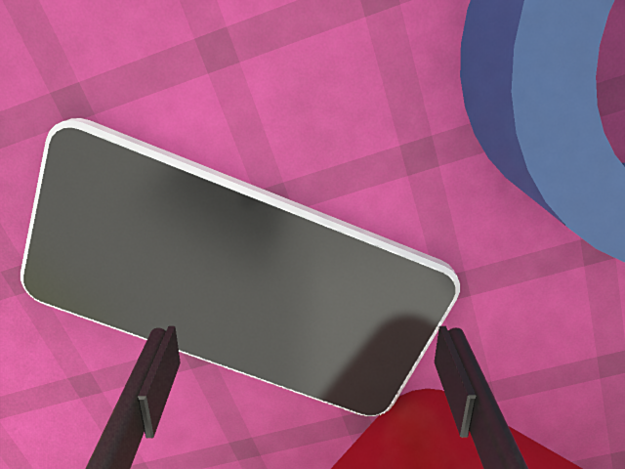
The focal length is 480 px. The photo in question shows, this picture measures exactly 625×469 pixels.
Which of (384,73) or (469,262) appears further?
(469,262)

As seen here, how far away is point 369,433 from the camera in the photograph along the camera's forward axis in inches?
8.18

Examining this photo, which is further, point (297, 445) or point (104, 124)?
point (297, 445)

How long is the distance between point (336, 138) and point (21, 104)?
10.8 centimetres

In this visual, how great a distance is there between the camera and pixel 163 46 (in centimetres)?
15.6

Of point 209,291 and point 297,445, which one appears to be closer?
point 209,291

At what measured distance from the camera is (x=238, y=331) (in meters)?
0.186

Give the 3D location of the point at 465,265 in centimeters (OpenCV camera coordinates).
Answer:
(5.7, 1.2, 18.1)

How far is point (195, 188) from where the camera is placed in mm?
165

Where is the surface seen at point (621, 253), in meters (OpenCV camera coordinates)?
(0.080, 0.005, 0.125)

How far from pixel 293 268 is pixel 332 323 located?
0.027 m

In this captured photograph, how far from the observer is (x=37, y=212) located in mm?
170

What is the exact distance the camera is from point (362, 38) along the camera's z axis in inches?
6.02

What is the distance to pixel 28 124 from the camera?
0.167m

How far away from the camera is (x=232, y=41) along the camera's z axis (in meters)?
0.155

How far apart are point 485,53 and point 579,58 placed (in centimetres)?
2.6
